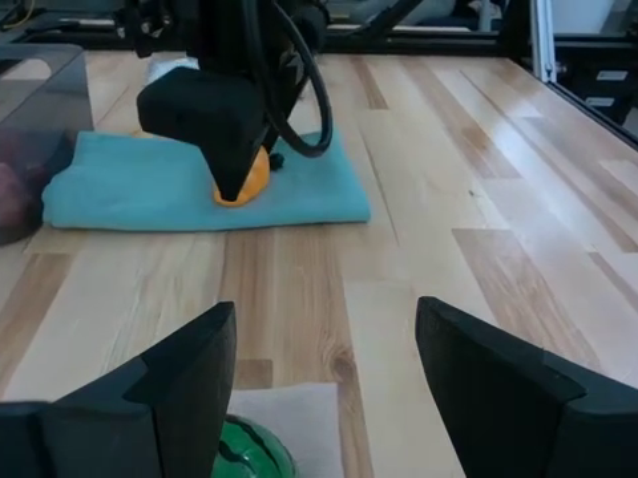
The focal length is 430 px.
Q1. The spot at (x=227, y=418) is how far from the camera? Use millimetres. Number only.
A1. 130

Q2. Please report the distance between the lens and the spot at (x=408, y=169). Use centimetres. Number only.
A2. 40.1

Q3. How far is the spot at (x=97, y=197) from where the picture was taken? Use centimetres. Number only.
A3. 30.0

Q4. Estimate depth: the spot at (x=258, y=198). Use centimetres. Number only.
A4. 32.9

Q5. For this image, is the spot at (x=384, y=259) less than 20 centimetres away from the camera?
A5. Nope

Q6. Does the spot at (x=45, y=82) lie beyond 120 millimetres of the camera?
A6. Yep

